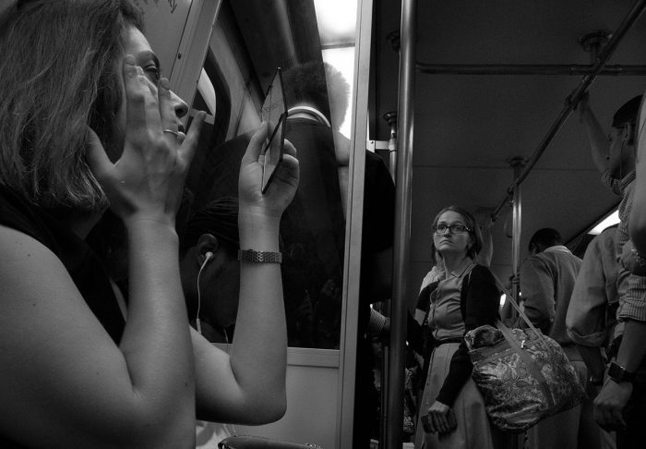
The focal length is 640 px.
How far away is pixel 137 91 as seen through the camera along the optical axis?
2.79 feet

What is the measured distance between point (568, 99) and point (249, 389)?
380 cm

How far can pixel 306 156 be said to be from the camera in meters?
1.90

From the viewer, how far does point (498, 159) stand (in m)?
6.38

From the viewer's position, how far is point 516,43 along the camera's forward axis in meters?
4.36

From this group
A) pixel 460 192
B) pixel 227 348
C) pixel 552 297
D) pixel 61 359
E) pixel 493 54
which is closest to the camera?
pixel 61 359

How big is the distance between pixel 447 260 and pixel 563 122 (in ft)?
7.88

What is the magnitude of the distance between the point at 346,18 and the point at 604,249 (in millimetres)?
1207

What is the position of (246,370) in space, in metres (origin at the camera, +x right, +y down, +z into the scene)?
(-0.13, 0.24, 1.06)

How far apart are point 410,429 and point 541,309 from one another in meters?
1.21

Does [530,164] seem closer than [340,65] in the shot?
No

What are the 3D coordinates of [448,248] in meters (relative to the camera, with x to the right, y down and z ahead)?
(0.54, 0.10, 2.74)

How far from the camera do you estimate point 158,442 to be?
0.67 m

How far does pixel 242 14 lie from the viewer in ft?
5.91

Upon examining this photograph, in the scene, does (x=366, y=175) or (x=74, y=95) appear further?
(x=366, y=175)

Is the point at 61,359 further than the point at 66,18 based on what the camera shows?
No

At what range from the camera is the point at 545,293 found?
3279 millimetres

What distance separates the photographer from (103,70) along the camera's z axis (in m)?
0.92

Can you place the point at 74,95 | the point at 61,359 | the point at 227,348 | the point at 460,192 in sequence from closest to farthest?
the point at 61,359 < the point at 74,95 < the point at 227,348 < the point at 460,192

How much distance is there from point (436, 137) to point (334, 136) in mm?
4150

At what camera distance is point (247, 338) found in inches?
42.0

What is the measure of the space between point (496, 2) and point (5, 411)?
382 centimetres

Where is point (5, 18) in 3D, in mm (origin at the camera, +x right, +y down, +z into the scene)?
(-453, -294, 909)
